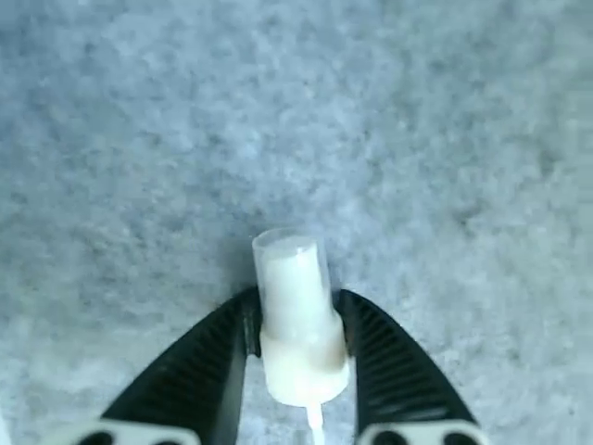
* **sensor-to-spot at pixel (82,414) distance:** 4.9 inches
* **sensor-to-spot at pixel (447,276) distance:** 4.9 inches
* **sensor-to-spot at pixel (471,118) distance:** 4.3 inches
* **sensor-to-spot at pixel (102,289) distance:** 4.4 inches
